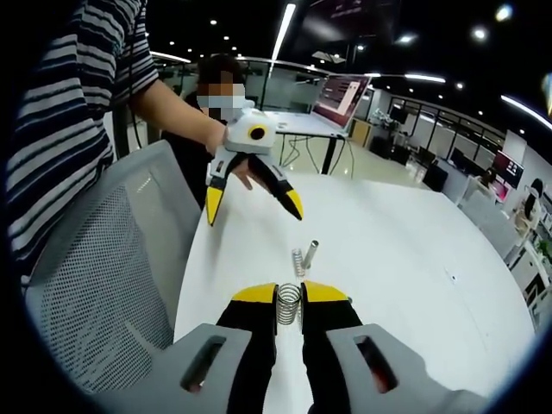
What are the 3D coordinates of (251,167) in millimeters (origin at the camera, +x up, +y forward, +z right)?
(64, 315, -56)

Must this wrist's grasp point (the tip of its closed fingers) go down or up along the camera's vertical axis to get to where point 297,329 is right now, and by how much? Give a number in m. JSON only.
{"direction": "down", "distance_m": 0.105}

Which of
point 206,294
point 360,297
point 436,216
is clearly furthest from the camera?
point 436,216

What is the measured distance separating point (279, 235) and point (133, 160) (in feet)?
0.962

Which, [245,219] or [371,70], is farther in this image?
[371,70]

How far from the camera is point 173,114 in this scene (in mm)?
266

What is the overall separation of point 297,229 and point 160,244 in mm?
262

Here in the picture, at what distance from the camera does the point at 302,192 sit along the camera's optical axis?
505mm

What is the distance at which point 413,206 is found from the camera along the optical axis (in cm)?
57.2

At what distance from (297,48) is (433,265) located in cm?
598.4

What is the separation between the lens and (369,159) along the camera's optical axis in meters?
4.126

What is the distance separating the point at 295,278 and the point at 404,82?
6270 millimetres

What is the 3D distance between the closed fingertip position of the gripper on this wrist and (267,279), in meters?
0.152

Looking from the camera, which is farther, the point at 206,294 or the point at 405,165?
the point at 405,165

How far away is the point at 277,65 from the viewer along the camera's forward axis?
4.337 meters

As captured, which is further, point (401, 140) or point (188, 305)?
point (401, 140)

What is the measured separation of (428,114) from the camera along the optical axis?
3.603 meters

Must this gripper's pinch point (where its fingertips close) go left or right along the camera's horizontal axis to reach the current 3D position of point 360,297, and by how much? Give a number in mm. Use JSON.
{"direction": "right", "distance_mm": 122}

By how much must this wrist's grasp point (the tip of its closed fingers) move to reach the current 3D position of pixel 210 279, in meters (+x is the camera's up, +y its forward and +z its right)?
(-0.051, 0.119, -0.114)

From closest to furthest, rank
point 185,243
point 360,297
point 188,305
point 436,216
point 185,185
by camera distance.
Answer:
point 188,305
point 360,297
point 185,243
point 185,185
point 436,216

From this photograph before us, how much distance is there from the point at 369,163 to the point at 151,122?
4.250m

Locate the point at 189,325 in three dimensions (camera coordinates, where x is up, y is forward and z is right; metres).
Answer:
(-0.157, 0.174, -0.121)

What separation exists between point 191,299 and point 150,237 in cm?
11.2

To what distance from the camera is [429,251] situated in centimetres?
36.7

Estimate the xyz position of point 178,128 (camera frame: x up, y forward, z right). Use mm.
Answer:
(141, 282, -197)

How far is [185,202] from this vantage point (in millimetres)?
332

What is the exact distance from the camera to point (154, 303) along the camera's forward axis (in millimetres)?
182
